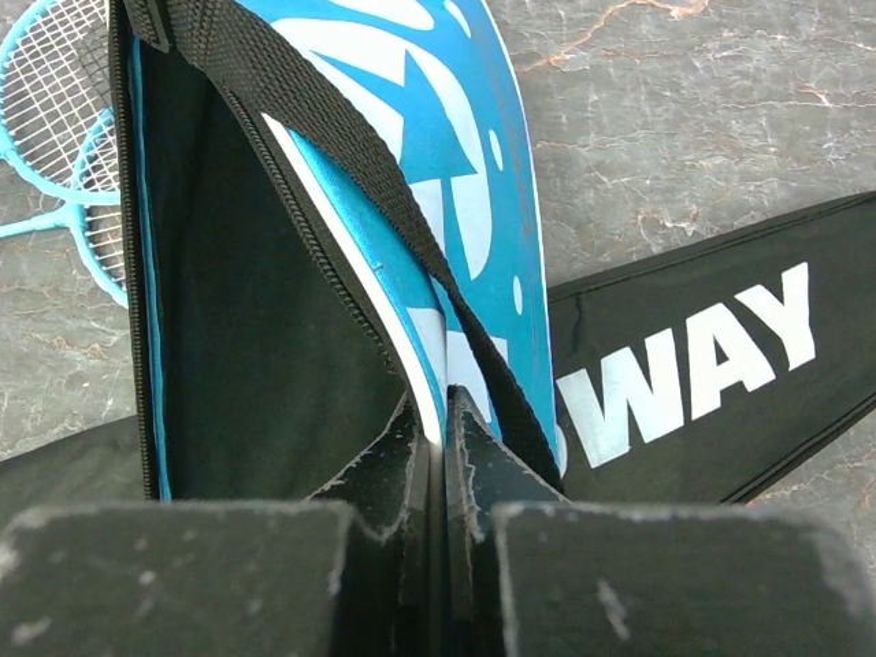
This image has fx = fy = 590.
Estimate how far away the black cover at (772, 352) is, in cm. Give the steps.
Actual size ≈ 12.7 cm
Edge pixels: (734, 232), (806, 458)
Size in pixels = √((806 - 734)² + (458 - 232)²) = 237 px
Distance = focal length × actual size / size in pixels = 590 × 12.7 / 237 = 31.6 cm
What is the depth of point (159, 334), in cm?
22.0
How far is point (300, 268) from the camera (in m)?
0.250
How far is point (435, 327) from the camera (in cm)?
12.7
